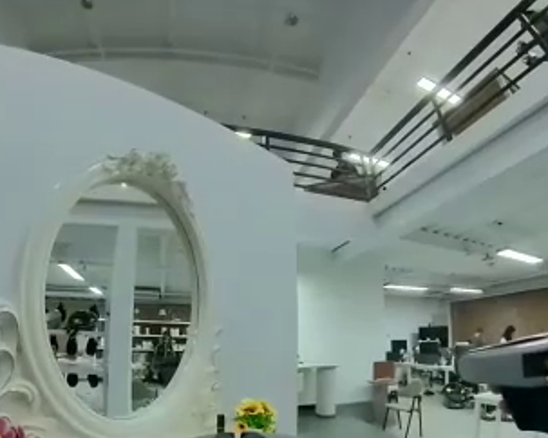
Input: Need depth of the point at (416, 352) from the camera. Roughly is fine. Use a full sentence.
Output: The camera depth at the point at (416, 352) is 4.9 metres.
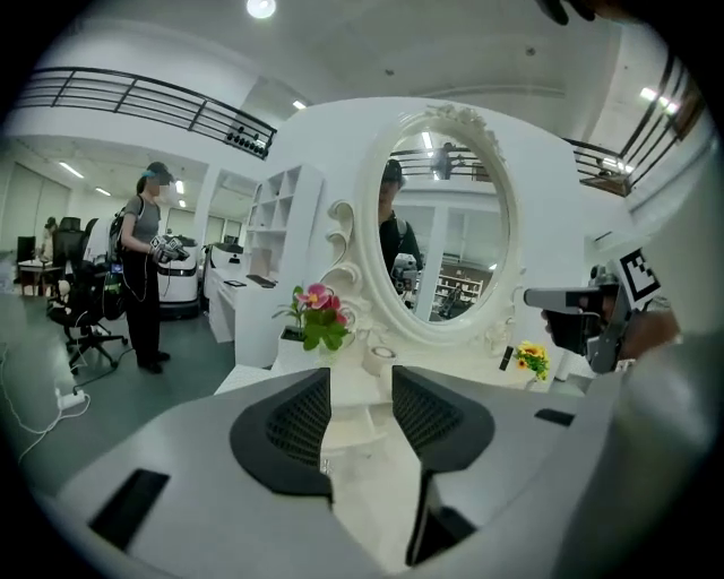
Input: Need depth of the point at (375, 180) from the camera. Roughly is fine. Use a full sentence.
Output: The camera depth at the point at (375, 180) is 0.3 metres.
